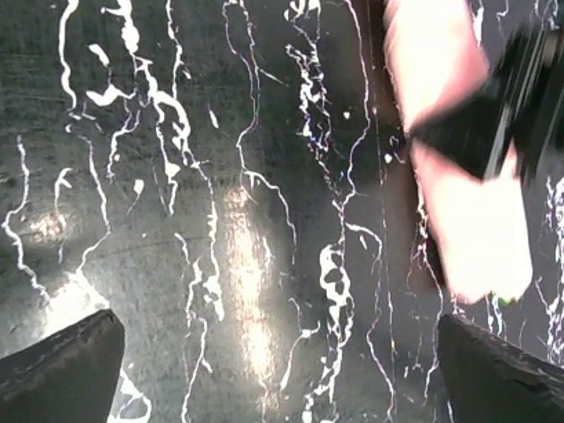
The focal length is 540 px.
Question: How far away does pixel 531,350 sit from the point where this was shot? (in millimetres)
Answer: The depth is 517 millimetres.

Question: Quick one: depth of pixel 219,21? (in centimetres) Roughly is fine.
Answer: Pixel 219,21 sits about 31 centimetres away.

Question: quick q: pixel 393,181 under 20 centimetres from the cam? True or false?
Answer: false

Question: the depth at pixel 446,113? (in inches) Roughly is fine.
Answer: 14 inches.

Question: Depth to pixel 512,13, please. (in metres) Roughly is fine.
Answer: That's 0.48 metres.

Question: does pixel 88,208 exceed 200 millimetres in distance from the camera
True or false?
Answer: true

